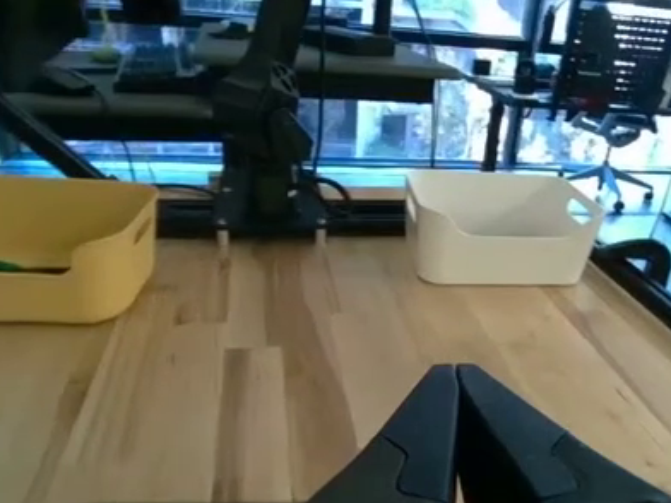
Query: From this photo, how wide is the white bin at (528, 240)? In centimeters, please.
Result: about 19.3 centimeters
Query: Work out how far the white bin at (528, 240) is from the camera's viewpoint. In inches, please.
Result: about 21.7 inches
